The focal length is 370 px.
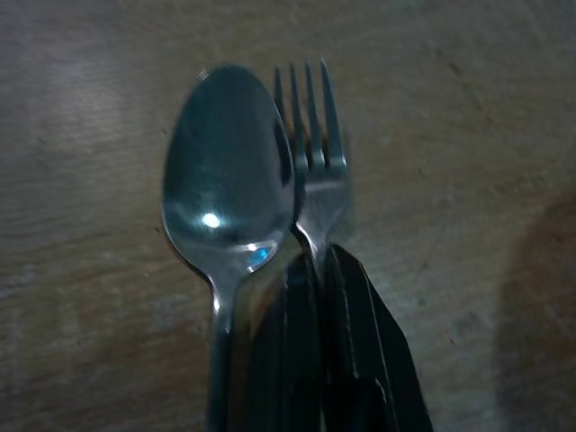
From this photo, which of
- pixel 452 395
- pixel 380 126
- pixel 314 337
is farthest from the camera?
pixel 380 126

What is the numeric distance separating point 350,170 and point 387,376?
0.073 metres

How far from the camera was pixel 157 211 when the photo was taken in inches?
4.49

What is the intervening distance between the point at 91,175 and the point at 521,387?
143 mm

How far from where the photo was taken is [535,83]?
0.462ft

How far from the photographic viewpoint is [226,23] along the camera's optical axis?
0.140 metres

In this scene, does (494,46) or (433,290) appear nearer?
(433,290)

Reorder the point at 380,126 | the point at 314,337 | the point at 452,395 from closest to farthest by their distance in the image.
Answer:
the point at 314,337 < the point at 452,395 < the point at 380,126

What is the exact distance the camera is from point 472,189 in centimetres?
12.2

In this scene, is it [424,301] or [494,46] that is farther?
[494,46]

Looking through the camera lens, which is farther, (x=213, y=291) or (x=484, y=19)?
(x=484, y=19)

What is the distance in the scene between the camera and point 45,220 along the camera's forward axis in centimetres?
10.8

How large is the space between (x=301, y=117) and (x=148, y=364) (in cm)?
9.0

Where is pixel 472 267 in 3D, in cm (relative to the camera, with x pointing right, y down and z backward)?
(5.7, 1.6, -11.3)

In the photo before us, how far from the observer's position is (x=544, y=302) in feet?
0.361

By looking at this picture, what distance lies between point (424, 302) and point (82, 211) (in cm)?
10.8

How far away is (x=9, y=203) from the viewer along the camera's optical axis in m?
0.108

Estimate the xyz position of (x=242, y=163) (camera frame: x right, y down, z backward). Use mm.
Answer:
(-14, -15, -103)

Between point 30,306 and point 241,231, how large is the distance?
0.208 ft

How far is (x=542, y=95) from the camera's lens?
139 mm

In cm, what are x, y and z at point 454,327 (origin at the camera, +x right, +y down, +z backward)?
(4.8, 3.3, -10.6)

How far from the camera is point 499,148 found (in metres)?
0.129

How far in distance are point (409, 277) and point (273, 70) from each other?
88 mm
